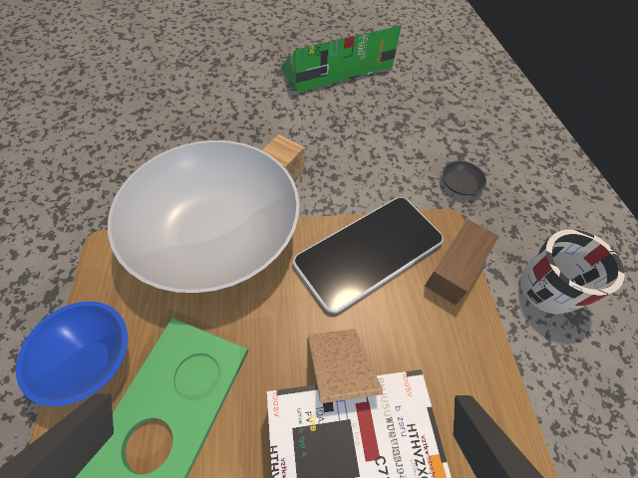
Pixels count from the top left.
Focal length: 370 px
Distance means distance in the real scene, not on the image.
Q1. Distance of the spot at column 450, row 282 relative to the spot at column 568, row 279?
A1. 0.094 m

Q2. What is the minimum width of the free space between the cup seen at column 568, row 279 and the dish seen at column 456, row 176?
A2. 0.091 m

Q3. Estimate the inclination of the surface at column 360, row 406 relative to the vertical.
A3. 90°

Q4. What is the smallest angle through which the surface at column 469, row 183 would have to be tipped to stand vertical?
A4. 90°

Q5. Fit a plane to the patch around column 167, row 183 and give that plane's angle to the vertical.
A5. 44°

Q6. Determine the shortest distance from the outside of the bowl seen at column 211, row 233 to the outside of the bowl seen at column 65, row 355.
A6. 0.032 m

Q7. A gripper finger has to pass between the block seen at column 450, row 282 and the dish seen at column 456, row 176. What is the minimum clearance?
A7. 0.052 m

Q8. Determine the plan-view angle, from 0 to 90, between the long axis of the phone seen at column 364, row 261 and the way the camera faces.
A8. 53°

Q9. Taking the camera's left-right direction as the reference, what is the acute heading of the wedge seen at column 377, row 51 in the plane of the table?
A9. 24°

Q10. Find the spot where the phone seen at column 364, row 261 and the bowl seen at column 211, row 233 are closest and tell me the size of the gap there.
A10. 0.022 m

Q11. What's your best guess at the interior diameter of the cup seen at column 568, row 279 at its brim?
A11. 0.054 m

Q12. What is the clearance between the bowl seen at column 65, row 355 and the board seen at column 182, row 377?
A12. 0.016 m

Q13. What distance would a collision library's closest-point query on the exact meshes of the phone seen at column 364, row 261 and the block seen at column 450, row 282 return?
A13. 0.008 m

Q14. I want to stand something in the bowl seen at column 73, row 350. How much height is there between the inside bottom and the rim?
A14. 0.028 m

